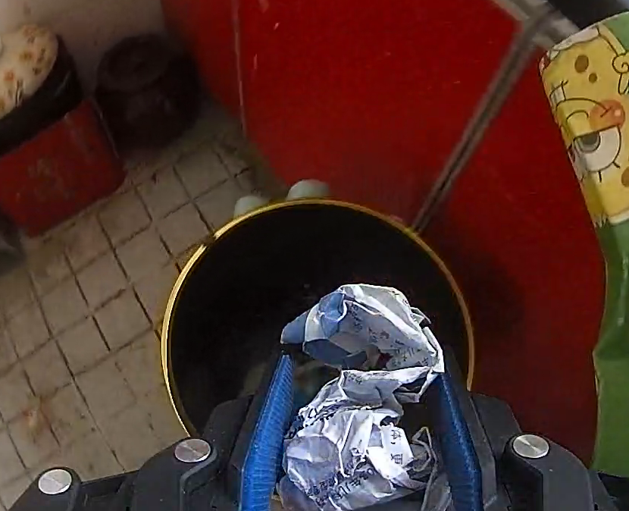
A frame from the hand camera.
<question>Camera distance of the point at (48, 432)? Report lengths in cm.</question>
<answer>74.0</answer>
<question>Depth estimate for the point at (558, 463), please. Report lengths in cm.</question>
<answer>6.8</answer>
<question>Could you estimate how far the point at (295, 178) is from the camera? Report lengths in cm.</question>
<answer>73.7</answer>
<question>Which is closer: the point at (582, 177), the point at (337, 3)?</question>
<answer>point at (582, 177)</answer>
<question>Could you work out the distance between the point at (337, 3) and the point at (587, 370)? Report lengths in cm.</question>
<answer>38.8</answer>
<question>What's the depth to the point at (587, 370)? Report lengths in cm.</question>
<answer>34.0</answer>
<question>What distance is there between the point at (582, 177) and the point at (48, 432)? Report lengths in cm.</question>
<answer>93.4</answer>
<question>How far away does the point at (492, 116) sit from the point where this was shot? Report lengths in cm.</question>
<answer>29.2</answer>
